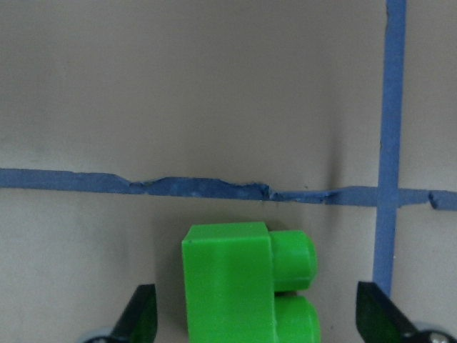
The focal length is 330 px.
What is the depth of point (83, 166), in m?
0.175
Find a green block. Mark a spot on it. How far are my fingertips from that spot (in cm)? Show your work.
Where the fingertips would meet: pixel (254, 291), depth ≈ 16.0 cm
Green block: pixel (237, 264), depth ≈ 14.0 cm
Ahead = object depth − fingertip depth = 14.0 − 16.0 = -2.0 cm
Right of the fingertips ≈ -0.9 cm
Down from the fingertips ≈ -1.9 cm
Straight-line distance = √(ahead² + right² + down²) = √((-2.0)² + (-0.9)² + (-1.9)²) = 2.9 cm
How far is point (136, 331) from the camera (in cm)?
11.6
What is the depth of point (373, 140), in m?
0.169
